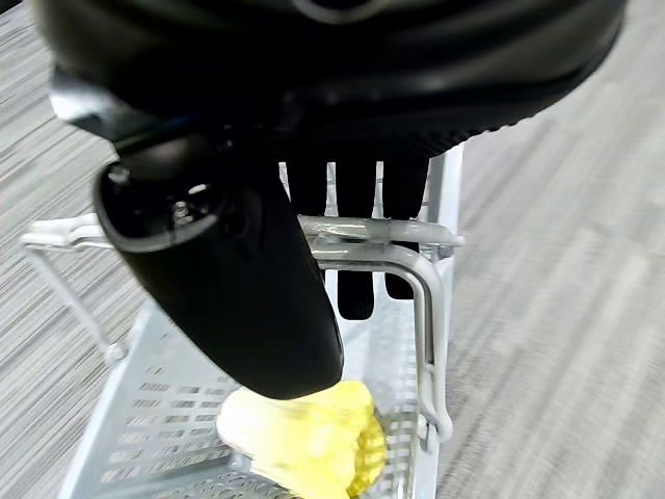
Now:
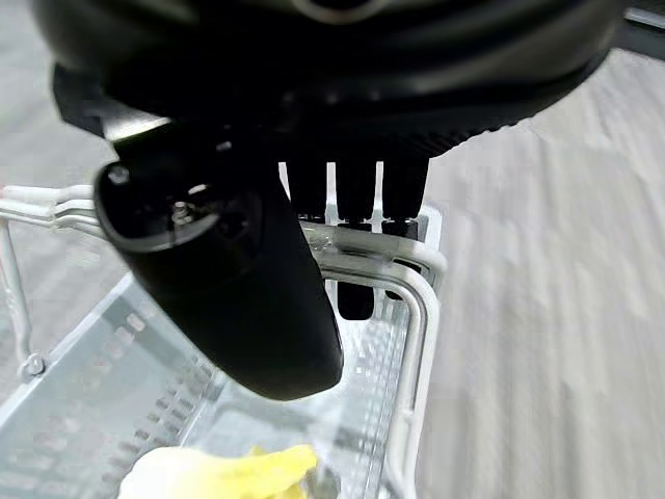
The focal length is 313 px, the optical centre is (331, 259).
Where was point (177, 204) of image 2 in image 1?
on the gripper
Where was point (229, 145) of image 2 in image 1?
on the gripper
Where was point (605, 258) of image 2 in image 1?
out of view
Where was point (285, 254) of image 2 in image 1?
on the gripper
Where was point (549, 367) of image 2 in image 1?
out of view
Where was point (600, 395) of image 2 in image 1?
out of view
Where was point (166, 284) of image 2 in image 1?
on the gripper
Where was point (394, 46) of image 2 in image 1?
on the gripper
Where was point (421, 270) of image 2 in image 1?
moved
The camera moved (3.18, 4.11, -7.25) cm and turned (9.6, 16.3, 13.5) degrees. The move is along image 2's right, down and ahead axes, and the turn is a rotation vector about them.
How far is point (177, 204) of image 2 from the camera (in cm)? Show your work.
Same point in image 1: it moves with the camera, so can't triangulate
Depth by eye ≈ 5.7 cm
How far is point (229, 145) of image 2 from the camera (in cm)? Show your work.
Same point in image 1: it moves with the camera, so can't triangulate
Depth by eye ≈ 5.7 cm
